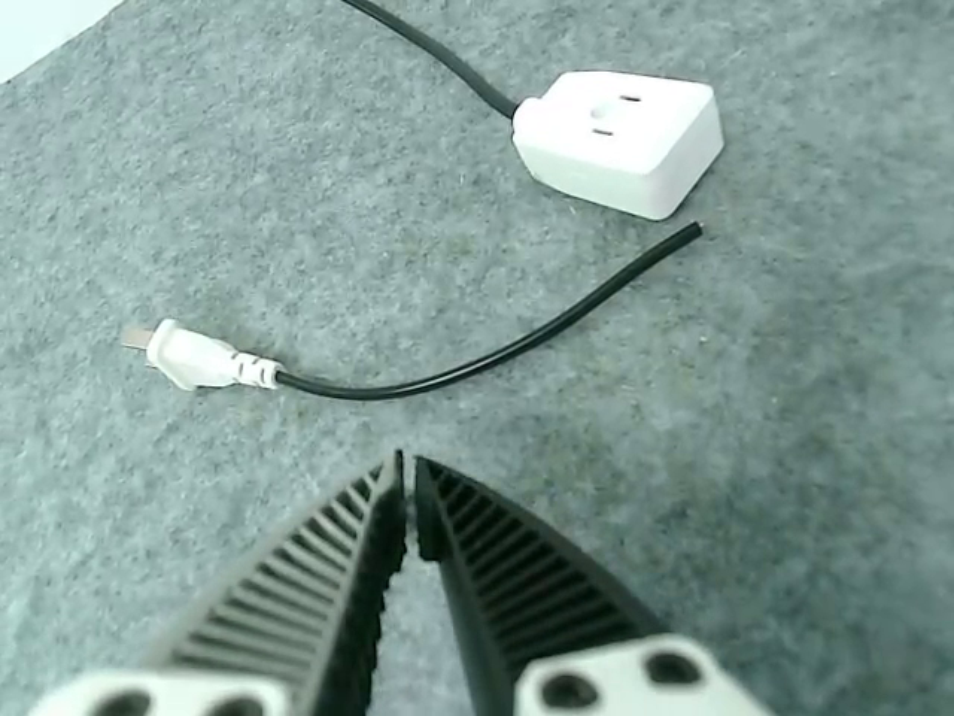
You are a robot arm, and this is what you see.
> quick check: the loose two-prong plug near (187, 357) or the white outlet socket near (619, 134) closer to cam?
That's the white outlet socket.
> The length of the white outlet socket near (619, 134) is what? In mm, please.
About 52 mm.
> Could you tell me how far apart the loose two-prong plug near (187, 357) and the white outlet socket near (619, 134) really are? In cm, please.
Close to 14.0 cm.
